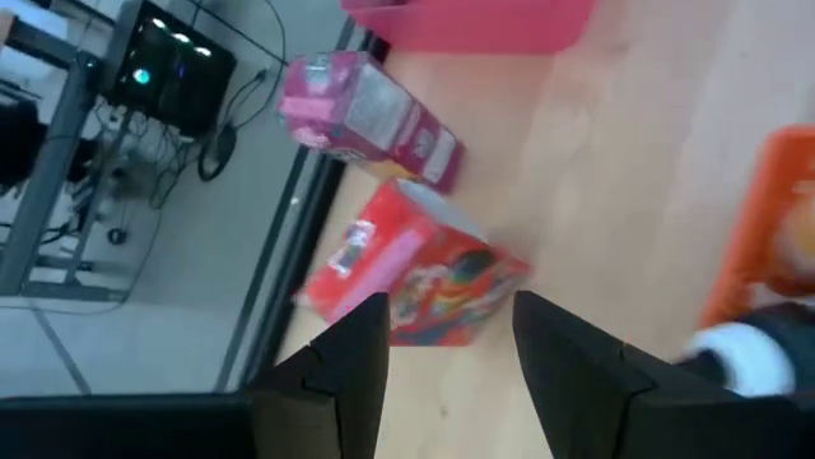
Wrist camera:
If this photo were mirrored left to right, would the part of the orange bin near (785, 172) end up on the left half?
Yes.
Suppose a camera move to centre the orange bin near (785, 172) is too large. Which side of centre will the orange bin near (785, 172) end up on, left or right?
Left.
